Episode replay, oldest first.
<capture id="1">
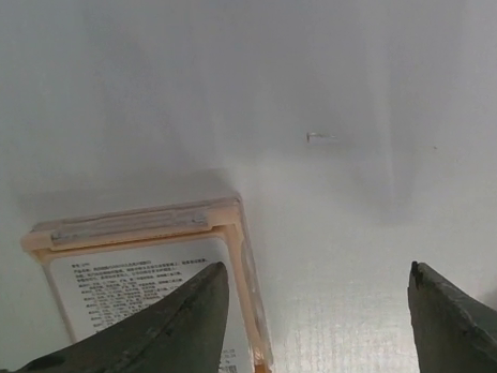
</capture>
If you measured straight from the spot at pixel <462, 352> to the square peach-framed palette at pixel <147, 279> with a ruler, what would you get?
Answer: about 10.9 cm
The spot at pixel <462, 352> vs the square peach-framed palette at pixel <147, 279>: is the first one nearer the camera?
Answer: yes
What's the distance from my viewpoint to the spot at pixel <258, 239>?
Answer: about 15.6 cm
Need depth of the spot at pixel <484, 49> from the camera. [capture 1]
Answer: about 13.0 cm
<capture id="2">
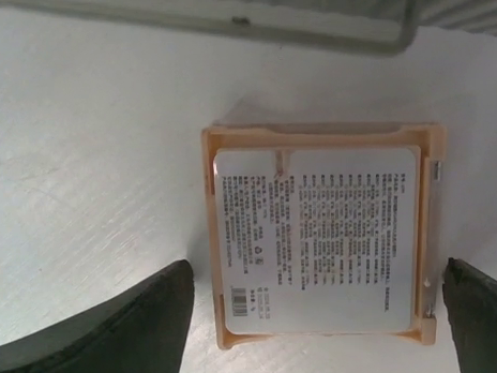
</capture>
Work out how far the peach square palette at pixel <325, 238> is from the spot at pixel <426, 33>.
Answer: about 6.7 cm
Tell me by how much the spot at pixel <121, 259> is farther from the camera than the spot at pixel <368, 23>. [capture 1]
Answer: about 2.8 cm
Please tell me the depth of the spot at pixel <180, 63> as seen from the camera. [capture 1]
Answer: about 14.0 cm
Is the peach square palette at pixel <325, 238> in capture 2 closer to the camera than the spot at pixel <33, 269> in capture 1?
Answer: yes
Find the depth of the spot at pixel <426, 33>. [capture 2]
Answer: about 13.1 cm
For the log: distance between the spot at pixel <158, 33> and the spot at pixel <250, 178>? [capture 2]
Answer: about 5.1 cm
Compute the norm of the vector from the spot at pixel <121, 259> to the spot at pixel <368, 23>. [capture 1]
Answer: about 10.8 cm
